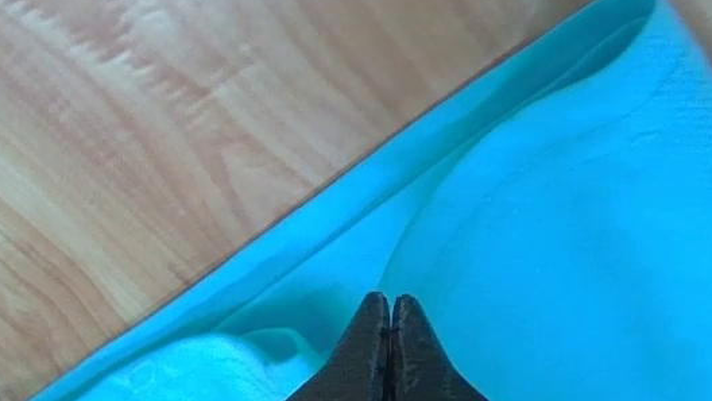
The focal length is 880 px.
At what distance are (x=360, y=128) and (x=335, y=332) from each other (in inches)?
2.00

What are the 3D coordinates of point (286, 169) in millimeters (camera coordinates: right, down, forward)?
(-15, -7, 195)

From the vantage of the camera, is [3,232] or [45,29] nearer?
[45,29]

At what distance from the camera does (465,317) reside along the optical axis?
0.665 feet

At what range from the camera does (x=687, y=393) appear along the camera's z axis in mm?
212

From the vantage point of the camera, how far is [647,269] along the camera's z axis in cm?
19.7

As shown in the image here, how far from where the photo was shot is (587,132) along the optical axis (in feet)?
0.60

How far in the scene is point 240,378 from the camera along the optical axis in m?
0.21

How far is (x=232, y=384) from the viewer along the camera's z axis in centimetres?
21.3

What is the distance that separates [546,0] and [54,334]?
140mm

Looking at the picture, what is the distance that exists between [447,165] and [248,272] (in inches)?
2.08

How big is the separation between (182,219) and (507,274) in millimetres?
75

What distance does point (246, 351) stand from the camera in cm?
20.8

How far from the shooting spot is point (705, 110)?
0.18 metres

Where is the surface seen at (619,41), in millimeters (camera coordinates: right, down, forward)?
(53, -32, 174)

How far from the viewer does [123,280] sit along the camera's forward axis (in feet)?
0.69

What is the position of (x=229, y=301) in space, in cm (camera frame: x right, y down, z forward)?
(-3.0, 2.4, 20.9)

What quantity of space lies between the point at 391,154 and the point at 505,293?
0.04 metres

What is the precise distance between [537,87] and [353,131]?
0.04 meters
